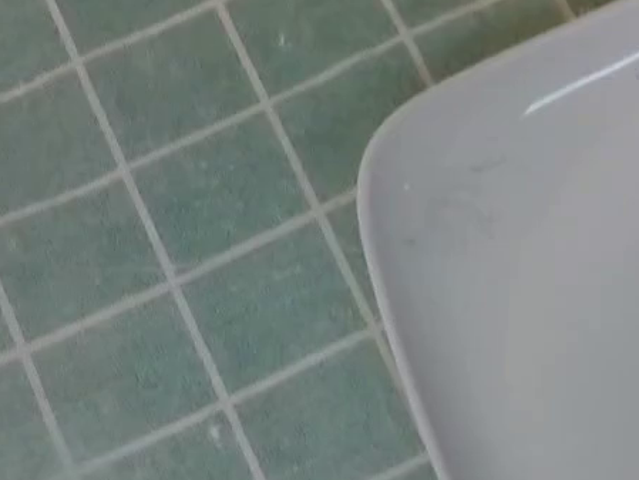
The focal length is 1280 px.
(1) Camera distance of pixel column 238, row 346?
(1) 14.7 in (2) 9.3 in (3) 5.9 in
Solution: (1)
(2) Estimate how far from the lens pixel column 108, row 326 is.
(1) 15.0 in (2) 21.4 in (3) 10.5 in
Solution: (1)
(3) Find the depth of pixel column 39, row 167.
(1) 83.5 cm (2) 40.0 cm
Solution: (2)
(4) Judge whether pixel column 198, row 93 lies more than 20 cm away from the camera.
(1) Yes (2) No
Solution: (1)
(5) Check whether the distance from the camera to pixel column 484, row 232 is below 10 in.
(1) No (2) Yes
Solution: (1)
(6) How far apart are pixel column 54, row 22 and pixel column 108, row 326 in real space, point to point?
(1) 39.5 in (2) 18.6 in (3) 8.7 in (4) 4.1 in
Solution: (4)
